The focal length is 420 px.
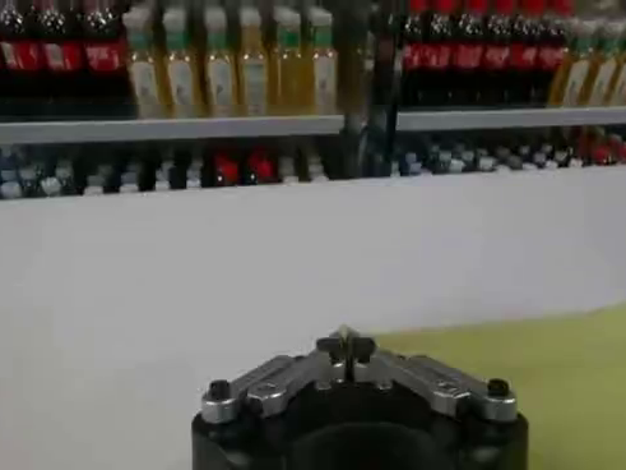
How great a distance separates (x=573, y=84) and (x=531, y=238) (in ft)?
2.905

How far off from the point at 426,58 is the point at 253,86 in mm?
389

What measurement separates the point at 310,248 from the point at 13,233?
239 mm

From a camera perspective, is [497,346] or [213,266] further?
[213,266]

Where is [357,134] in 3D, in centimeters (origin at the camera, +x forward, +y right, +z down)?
(88.9, 9.4, -21.1)

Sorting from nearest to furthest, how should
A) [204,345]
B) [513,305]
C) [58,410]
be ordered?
[58,410]
[204,345]
[513,305]

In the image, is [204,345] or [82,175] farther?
[82,175]

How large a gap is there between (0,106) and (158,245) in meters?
0.735

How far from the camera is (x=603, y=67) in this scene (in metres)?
1.009

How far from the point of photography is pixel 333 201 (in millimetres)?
406

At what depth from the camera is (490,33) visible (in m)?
0.941

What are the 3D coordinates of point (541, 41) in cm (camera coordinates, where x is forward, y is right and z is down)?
(96.6, 53.0, -44.8)

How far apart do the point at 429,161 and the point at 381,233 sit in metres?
0.844

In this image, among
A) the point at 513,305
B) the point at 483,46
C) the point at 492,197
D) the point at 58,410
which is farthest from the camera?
the point at 483,46

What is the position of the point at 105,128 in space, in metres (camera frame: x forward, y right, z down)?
(0.842, -0.413, -0.212)

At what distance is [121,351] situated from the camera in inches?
9.16

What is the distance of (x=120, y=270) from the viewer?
0.982 ft

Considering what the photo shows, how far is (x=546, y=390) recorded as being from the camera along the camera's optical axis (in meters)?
0.219

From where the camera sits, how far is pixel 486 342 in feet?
0.817

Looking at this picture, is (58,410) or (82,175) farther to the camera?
(82,175)

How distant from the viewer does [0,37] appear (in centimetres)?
76.6

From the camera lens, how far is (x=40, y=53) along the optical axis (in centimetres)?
78.8

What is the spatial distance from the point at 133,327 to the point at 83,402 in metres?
0.053
